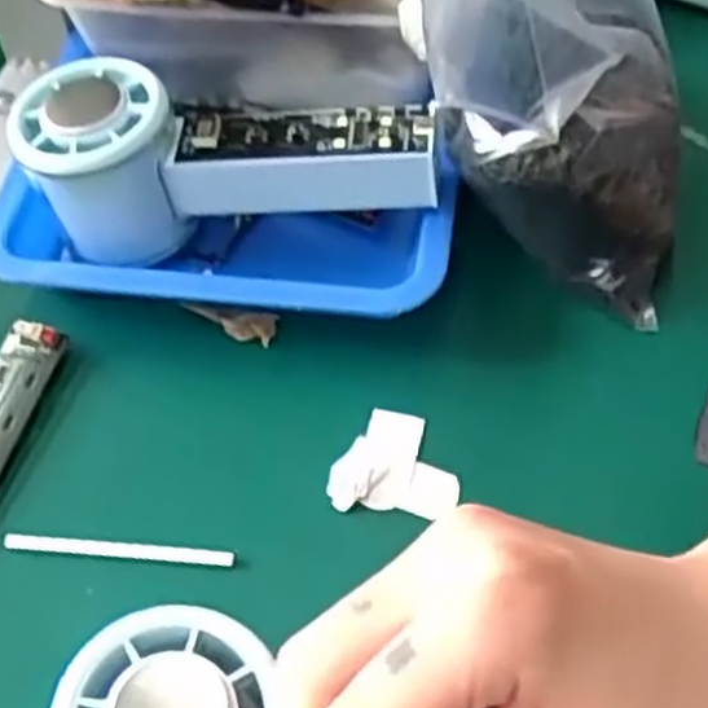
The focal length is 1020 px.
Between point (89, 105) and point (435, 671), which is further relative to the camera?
point (89, 105)

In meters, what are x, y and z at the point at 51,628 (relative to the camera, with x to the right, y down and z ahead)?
(-0.097, 0.088, 0.322)

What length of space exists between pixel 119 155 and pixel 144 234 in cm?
4.0

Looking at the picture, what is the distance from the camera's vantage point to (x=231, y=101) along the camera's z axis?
1.442ft

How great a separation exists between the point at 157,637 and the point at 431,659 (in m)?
0.086

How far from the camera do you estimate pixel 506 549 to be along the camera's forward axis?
0.213 meters

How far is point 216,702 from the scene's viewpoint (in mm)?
248

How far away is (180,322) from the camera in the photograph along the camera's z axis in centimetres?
38.7

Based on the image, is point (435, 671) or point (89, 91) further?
point (89, 91)

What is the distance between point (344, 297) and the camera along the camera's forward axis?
359mm

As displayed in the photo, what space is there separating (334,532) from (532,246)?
13.0cm

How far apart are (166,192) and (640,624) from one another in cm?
24.0

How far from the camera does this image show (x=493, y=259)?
381 millimetres

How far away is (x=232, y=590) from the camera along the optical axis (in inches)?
12.86

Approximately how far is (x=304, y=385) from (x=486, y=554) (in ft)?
0.564

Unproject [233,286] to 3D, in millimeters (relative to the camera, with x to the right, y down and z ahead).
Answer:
(-43, -24, 364)

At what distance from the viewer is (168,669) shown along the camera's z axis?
9.93 inches

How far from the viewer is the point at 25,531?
34.0 cm

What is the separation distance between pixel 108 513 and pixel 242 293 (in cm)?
8.9

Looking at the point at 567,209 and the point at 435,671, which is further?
the point at 567,209

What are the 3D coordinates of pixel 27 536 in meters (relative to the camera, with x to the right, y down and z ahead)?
(-0.109, 0.061, 0.339)
